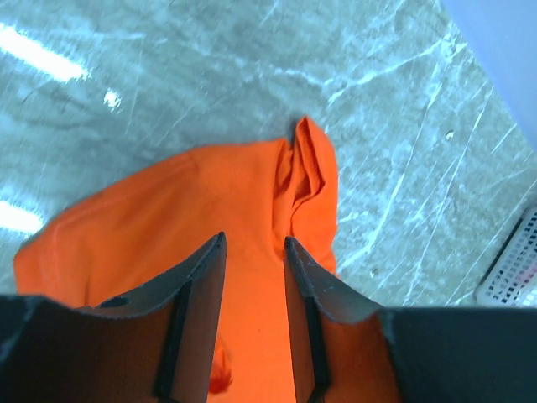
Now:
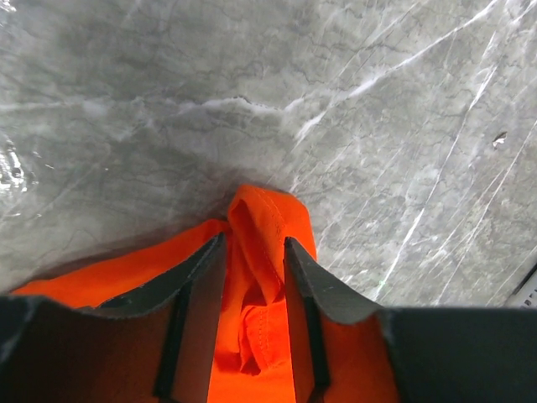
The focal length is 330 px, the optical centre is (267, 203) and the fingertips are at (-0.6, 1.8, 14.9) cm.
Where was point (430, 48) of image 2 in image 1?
[401, 65]
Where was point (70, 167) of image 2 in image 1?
[222, 90]
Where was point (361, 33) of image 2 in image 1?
[363, 49]
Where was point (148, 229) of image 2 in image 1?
[248, 137]
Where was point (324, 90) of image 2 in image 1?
[344, 77]
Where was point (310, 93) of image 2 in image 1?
[337, 77]
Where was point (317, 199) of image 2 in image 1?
[338, 145]
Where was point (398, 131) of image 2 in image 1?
[385, 112]
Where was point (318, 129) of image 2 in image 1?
[340, 99]
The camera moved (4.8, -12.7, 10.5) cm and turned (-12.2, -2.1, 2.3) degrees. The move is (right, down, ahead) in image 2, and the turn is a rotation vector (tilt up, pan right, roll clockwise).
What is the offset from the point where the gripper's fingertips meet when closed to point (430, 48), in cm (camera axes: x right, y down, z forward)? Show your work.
Same point in image 1: (401, 65)
Lens distortion: small
Corrected for the turn = (401, 65) rotated by (12.2, 2.1, -2.3) degrees = (426, -37)
Disparity in y = -37 − 48 = -85 px
Pixels from centre = -37 − 203 = -240 px
Depth = (focal length × move down − pixels from centre × move ahead) / disparity = (330 × (-12.7) − (-240) × 10.5) / (-85) = (-4191 − (-2520)) / (-85) = -1671 / (-85) = 19.7 cm
Right of the camera ≈ 10.0 cm
Down from the camera ≈ -9.4 cm
Offset = (right, down, depth) − fingertips = (10.0, -9.4, 19.7) − (-0.6, 1.8, 14.9) = (10.6, -11.2, 4.8) cm
Between the fingers? no
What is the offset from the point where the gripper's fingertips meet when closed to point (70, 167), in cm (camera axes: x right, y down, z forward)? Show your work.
Same point in image 1: (222, 90)
Lens distortion: small
Corrected for the turn = (222, 90) rotated by (12.2, 2.1, -2.3) degrees = (224, 7)
Disparity in y = 7 − 167 = -160 px
Pixels from centre = 7 − 203 = -196 px
Depth = (focal length × move down − pixels from centre × move ahead) / disparity = (330 × (-12.7) − (-196) × 10.5) / (-160) = (-4191 − (-2058)) / (-160) = -2133 / (-160) = 13.3 cm
Right of the camera ≈ -8.1 cm
Down from the camera ≈ -1.5 cm
Offset = (right, down, depth) − fingertips = (-8.1, -1.5, 13.3) − (-0.6, 1.8, 14.9) = (-7.5, -3.3, -1.6) cm
Between the fingers? no
